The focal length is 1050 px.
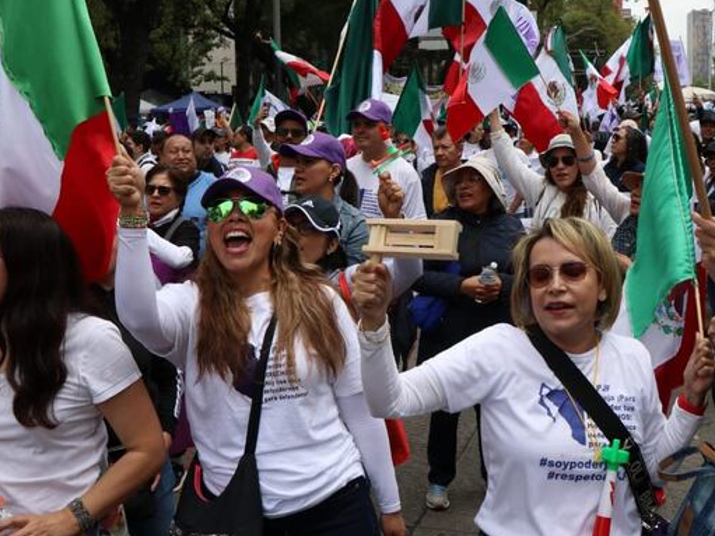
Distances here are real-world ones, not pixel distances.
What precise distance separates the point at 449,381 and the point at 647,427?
1.76 ft

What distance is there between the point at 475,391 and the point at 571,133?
9.54 feet

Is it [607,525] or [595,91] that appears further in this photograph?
[595,91]

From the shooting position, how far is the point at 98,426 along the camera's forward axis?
9.39 ft

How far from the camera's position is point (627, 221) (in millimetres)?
5330

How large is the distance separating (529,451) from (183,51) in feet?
119

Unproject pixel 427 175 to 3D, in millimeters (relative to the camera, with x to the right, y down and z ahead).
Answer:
(549, -724, 8185)

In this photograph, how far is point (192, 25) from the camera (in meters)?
33.1

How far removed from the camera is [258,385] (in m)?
2.89

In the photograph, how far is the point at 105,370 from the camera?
2757 millimetres

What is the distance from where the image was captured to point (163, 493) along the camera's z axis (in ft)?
11.9

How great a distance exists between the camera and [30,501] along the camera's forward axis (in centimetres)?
275

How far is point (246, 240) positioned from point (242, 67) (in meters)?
26.7

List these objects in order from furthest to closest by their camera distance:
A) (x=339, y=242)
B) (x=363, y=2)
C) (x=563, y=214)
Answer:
(x=363, y=2)
(x=563, y=214)
(x=339, y=242)

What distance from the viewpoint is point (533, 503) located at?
2.60 m

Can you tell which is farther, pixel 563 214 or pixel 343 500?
pixel 563 214

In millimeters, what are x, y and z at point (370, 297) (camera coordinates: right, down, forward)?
(29, 67, 2407)

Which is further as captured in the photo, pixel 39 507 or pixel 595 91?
pixel 595 91

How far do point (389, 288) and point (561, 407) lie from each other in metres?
0.59

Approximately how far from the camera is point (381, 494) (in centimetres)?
318

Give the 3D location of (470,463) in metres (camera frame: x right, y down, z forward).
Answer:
(0.67, 1.16, 6.23)

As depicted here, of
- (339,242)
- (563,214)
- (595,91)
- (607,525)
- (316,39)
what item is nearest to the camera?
(607,525)

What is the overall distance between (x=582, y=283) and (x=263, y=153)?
25.9 feet
